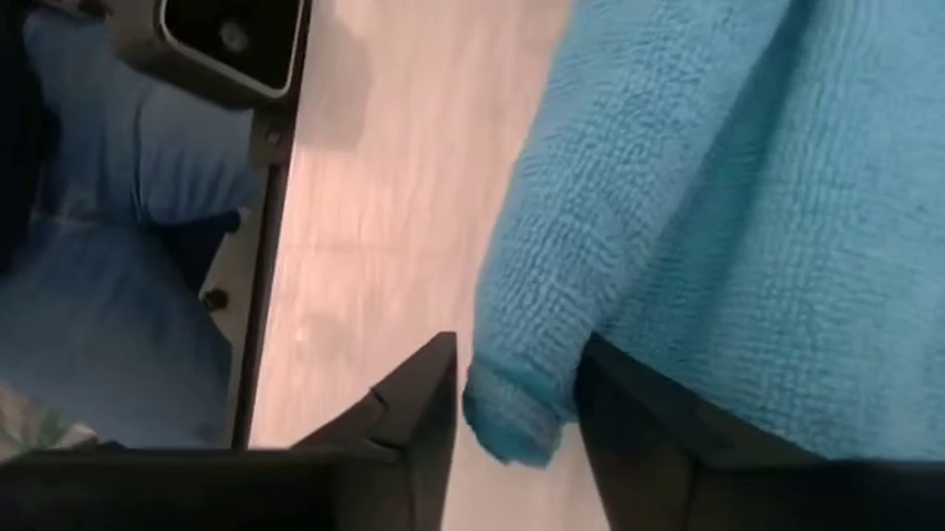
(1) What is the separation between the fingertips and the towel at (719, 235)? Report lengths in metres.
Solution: 0.050 m
